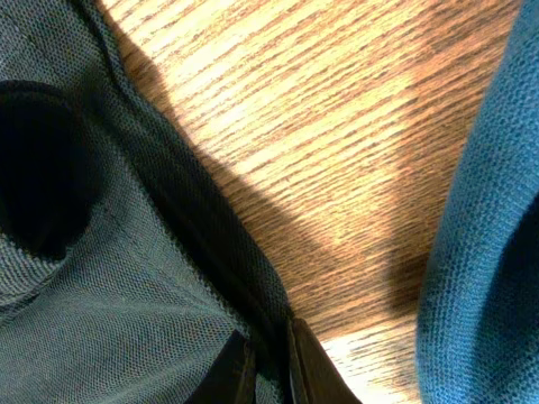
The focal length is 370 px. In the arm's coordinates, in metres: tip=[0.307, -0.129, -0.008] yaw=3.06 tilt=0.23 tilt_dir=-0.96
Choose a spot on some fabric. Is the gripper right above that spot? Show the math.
Fabric: at (531, 318)
Going straight down, the gripper lands at: (278, 334)
Gap right in the image ~ 0.052 m
Gap up in the image ~ 0.018 m
Image right, in the arm's axes = (cos(yaw), sin(yaw)) = (cos(3.06), sin(3.06)) = (-0.997, 0.082)
Image up, in the arm's axes = (-sin(yaw), cos(yaw)) = (-0.082, -0.997)
Move = gap right * image right + gap up * image up = 0.052 * (-0.997, 0.082) + 0.018 * (-0.082, -0.997) = (-0.053, -0.014) m
New position = tip + move = (0.307, -0.129) + (-0.053, -0.014) = (0.254, -0.143) m
Length of the move = sqrt((-0.053)**2 + (-0.014)**2) = 0.055 m
Lined up (within 0.02 m)? 0.055 >= 0.02, so no
